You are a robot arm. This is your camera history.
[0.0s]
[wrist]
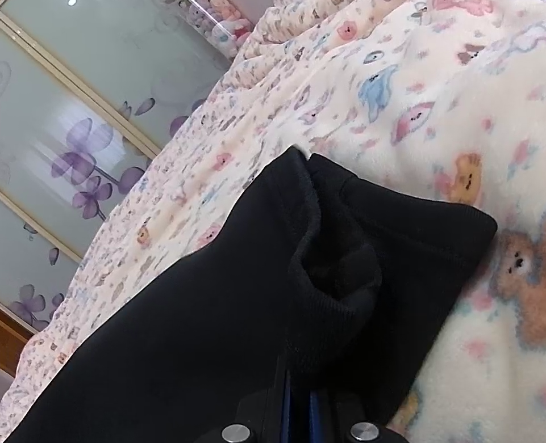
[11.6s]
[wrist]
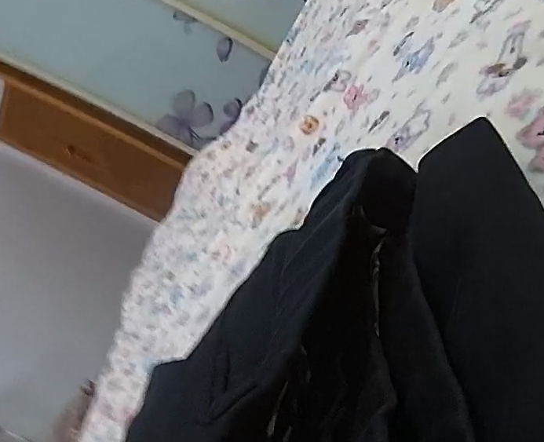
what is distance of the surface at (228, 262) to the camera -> About 56 cm.
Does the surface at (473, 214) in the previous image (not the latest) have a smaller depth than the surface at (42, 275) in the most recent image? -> Yes.
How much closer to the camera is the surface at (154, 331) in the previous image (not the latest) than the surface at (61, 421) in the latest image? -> 203 cm.
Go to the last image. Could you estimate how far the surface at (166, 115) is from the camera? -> About 246 cm.
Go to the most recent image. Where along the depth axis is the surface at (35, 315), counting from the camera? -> About 263 cm.
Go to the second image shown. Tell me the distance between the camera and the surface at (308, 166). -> About 46 cm.
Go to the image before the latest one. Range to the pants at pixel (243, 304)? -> About 14 cm.
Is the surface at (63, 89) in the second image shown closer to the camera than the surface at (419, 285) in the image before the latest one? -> No.
